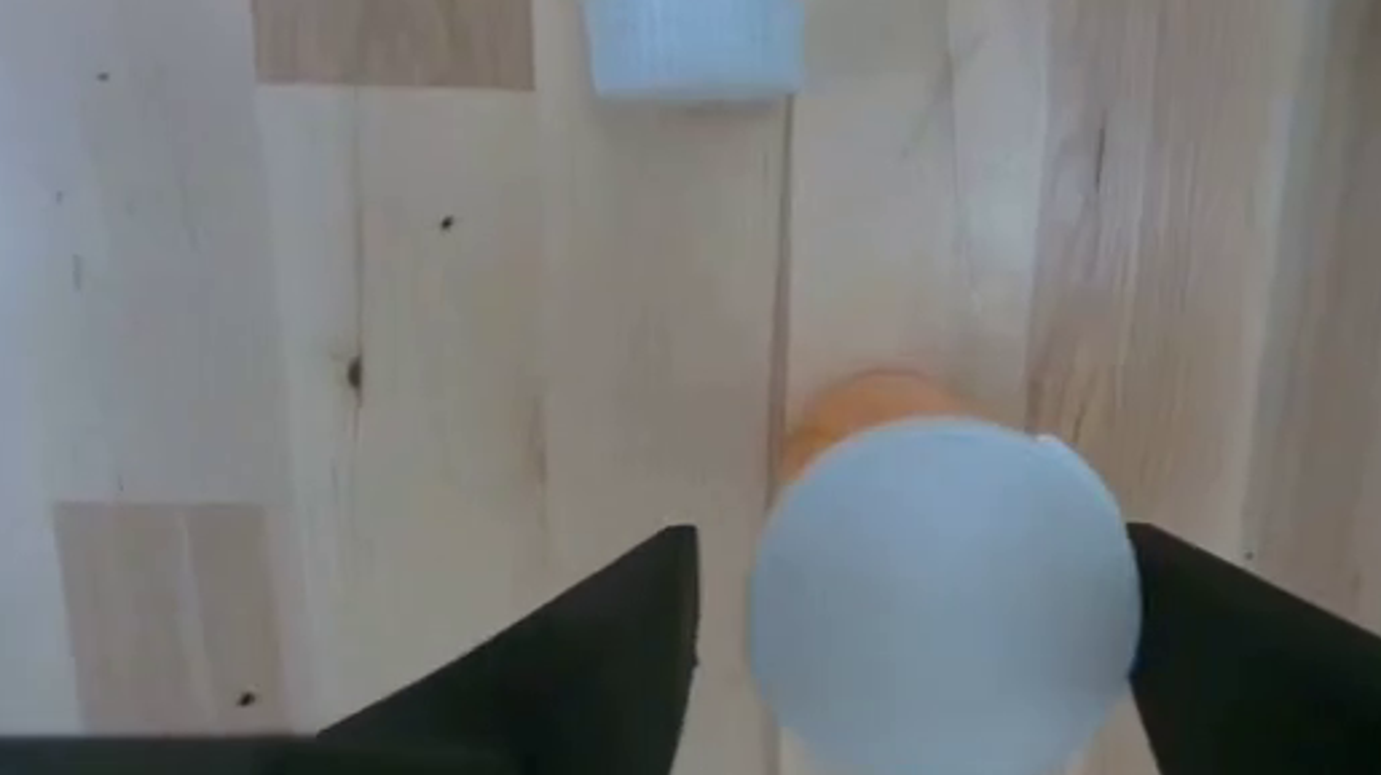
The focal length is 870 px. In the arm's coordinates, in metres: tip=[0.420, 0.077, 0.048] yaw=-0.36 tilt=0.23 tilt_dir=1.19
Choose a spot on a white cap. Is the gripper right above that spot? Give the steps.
White cap: at (945, 604)
Going straight down, the gripper lands at: (905, 566)
Gap right in the picture ~ 0.002 m
Gap up in the picture ~ 0.003 m
Picture right, in the arm's axes = (cos(yaw), sin(yaw)) = (cos(-0.36), sin(-0.36)) = (0.936, -0.352)
Picture up, in the arm's axes = (-sin(yaw), cos(yaw)) = (0.352, 0.936)
Move = gap right * picture right + gap up * picture up = 0.002 * (0.936, -0.352) + 0.003 * (0.352, 0.936) = (0.003, 0.002) m
Goal = tip + move = (0.420, 0.077) + (0.003, 0.002) = (0.423, 0.079) m
Distance to move = sqrt(0.003**2 + 0.002**2) = 0.004 m
Lined up (within 0.02 m)? 0.004 < 0.02, so yes
